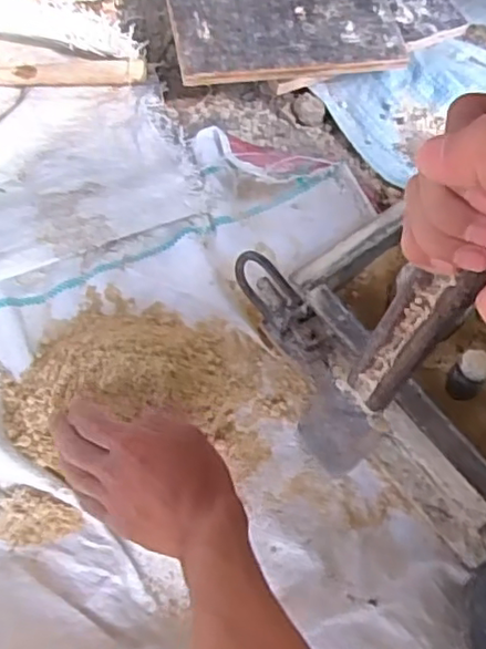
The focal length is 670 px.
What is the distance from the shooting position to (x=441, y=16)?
755mm

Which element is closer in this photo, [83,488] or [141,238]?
[83,488]

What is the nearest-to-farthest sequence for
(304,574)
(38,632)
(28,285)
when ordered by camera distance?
(38,632) → (304,574) → (28,285)

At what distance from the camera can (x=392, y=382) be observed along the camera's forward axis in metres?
0.382

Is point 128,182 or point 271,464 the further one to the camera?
point 128,182

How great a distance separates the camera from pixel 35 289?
2.067 ft

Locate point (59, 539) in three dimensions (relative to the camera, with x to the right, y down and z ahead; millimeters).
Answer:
(-143, 166, 534)

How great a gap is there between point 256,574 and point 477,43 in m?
0.661

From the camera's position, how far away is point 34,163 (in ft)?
2.260

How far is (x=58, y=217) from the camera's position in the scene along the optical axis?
2.116 feet

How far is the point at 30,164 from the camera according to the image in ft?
2.260

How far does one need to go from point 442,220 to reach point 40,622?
41.0 cm

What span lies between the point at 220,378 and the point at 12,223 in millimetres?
253

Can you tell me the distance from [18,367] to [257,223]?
0.268 m

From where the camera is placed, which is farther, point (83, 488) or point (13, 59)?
point (13, 59)

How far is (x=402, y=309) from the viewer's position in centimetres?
33.7

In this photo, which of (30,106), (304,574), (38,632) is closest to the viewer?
(38,632)

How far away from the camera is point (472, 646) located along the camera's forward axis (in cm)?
45.9

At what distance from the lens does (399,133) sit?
72.2 centimetres

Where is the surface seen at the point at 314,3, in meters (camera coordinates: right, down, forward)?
(0.079, -0.354, 0.716)

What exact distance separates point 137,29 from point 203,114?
14.4 cm

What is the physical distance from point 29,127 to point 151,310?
25.6 centimetres

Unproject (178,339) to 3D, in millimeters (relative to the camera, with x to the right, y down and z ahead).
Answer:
(-57, 12, 596)
